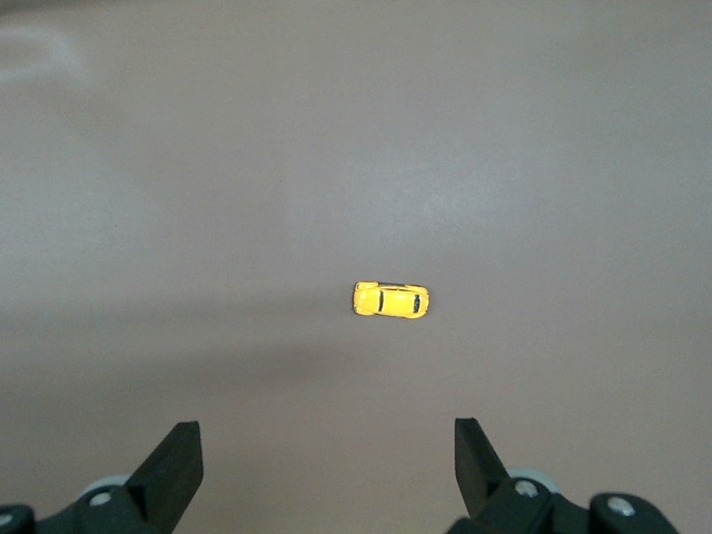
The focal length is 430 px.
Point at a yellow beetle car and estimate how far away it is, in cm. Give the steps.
Location: (404, 300)
Opposite edges: (354, 297), (429, 302)
Size in the image = √((429 − 354)² + (302 − 297)²) = 75 px
Physical size ≈ 10.7 cm
Depth = focal length × physical size ÷ size in the image = 430 × 10.7 ÷ 75 = 61.3 cm
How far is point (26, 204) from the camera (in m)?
0.630
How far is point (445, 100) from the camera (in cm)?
61.6
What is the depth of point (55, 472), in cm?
65.4
